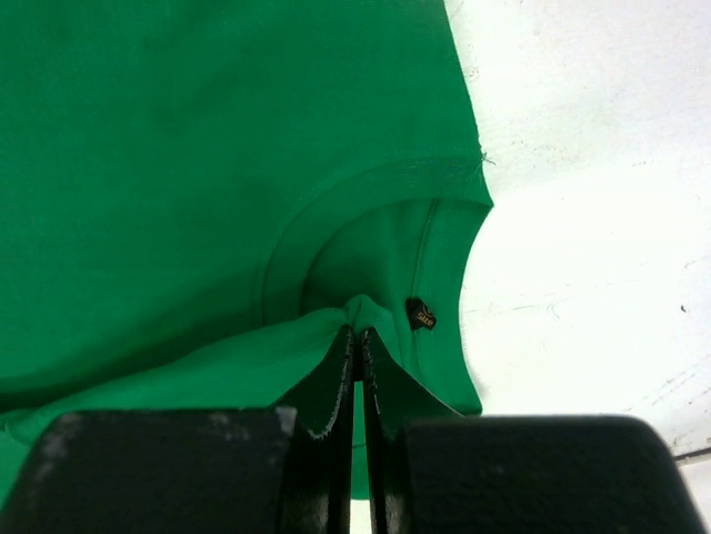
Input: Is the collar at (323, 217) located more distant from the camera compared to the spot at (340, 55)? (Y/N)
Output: Y
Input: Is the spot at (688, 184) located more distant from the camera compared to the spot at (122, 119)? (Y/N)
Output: Y
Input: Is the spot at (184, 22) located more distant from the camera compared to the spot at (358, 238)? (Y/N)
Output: N
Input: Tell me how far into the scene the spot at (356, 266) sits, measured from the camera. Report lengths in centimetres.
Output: 20.8 centimeters
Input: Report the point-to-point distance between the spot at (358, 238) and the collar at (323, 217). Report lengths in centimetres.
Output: 1.9 centimeters
